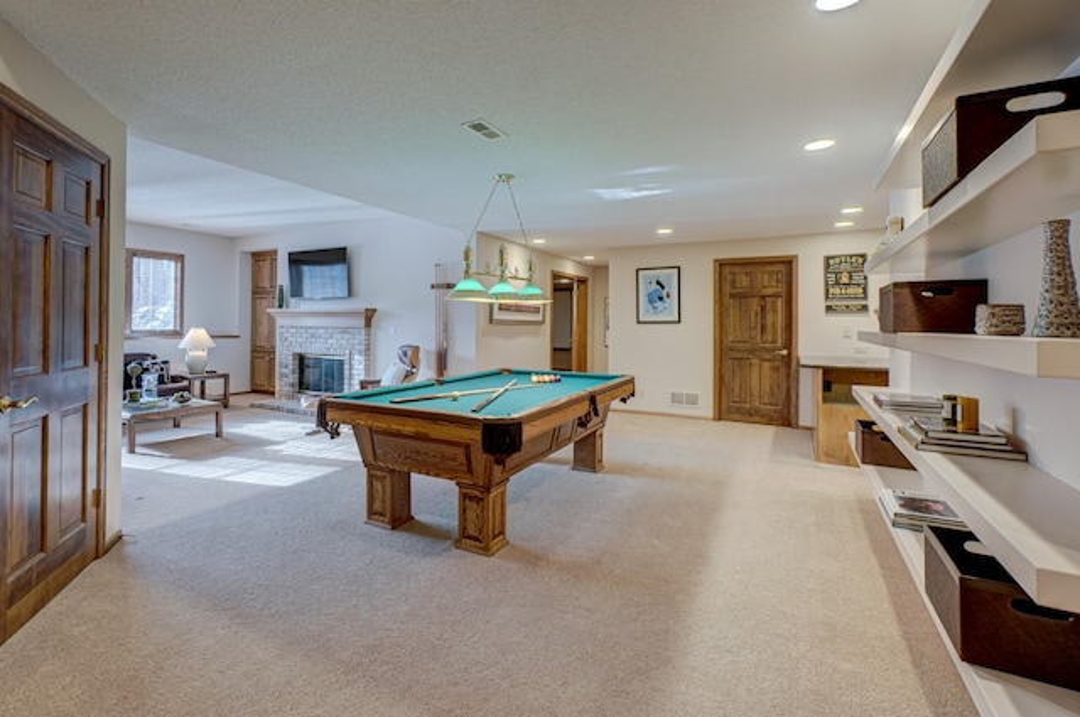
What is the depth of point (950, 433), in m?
1.54
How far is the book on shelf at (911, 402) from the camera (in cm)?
213.9
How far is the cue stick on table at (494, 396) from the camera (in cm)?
321.1
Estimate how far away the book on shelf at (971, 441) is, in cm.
148.4
